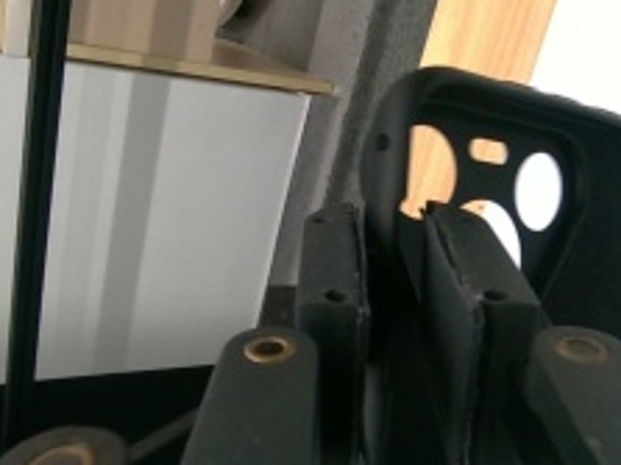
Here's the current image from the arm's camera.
| relative depth the surface at (536, 32) wrt the surface at (505, 313) | 8.0 inches |
| farthest of the surface at (341, 332) and the surface at (552, 154) | The surface at (552, 154) |
| dist the surface at (76, 293) to the surface at (341, 332) | 53.0 inches |
